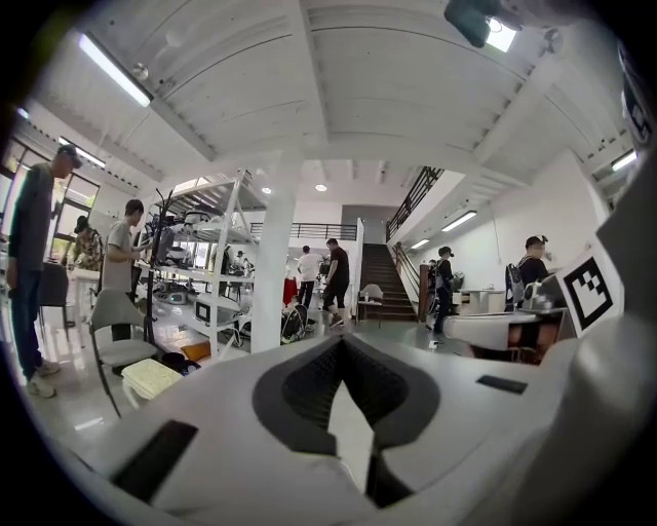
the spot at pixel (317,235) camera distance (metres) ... 6.637
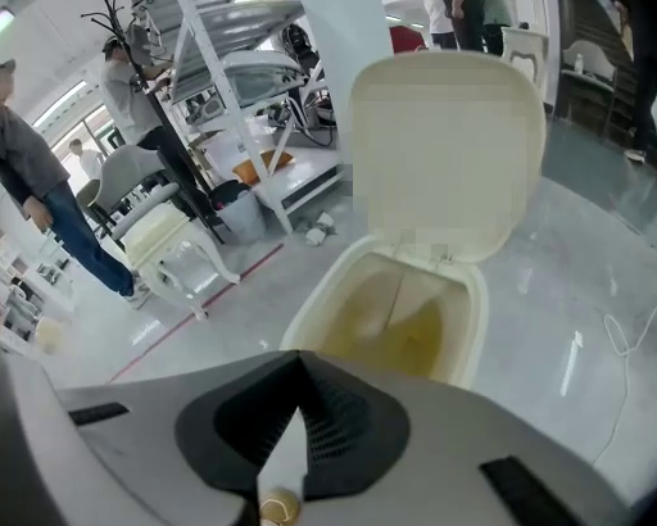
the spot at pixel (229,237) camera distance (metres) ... 1.013
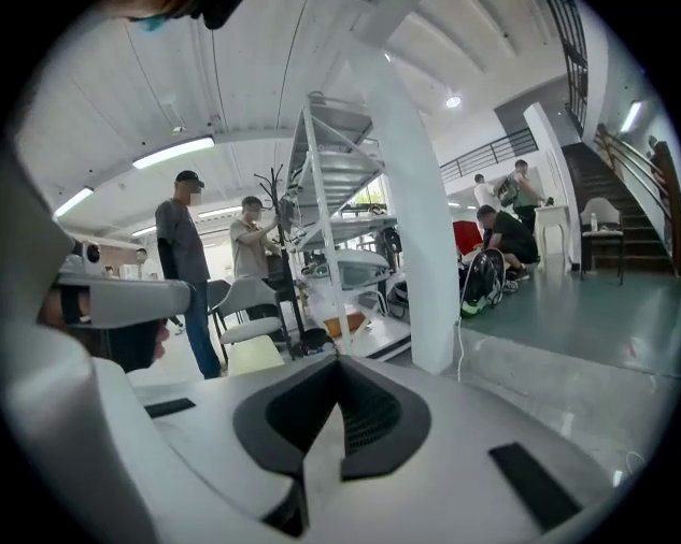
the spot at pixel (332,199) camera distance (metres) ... 1.503
